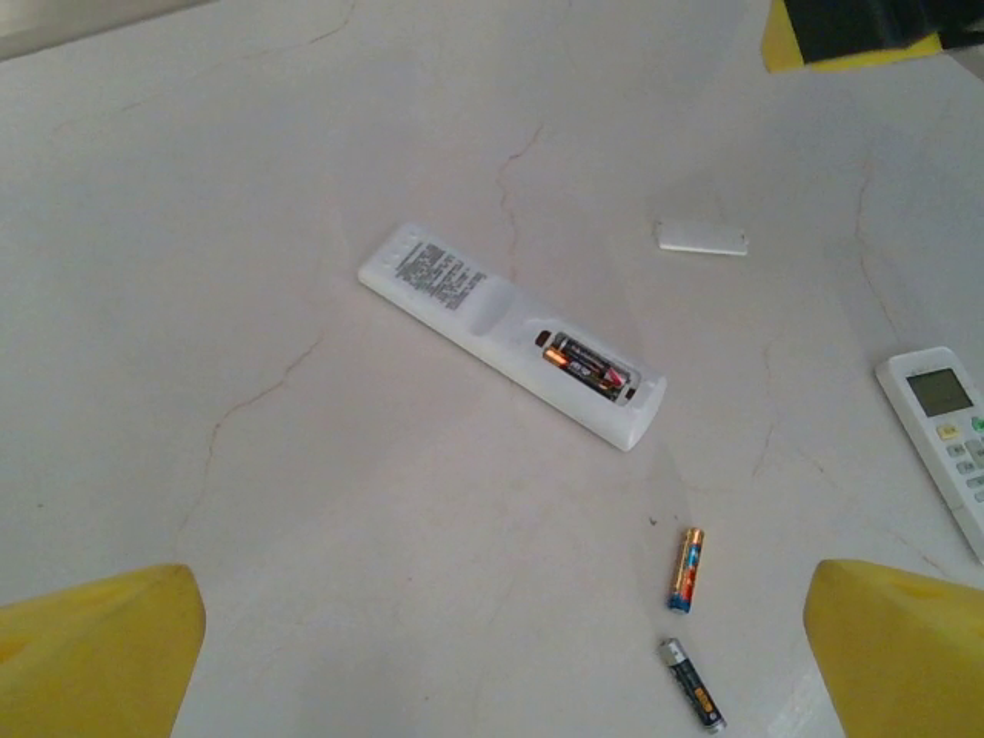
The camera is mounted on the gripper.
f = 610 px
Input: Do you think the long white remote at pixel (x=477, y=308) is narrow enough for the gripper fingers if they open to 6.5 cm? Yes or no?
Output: Yes
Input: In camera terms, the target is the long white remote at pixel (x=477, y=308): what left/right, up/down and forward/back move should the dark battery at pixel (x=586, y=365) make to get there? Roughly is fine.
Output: 6 cm left, 3 cm up, 1 cm forward
